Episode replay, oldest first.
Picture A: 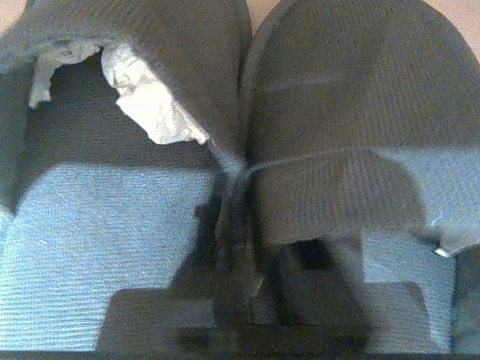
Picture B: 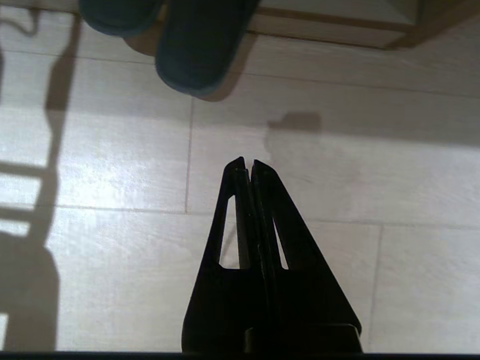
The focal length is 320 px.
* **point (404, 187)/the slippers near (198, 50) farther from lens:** Point (404, 187)
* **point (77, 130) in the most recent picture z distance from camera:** 41.2 cm
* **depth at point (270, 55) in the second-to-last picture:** 13.3 cm
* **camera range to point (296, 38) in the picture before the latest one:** 13.0 cm
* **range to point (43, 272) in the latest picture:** 41.5 cm
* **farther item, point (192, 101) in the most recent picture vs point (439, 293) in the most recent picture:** Point (439, 293) in the most recent picture
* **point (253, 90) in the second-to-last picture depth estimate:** 12.9 cm
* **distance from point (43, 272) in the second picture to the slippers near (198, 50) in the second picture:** 34.8 cm
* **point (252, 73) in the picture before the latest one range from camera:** 13.2 cm
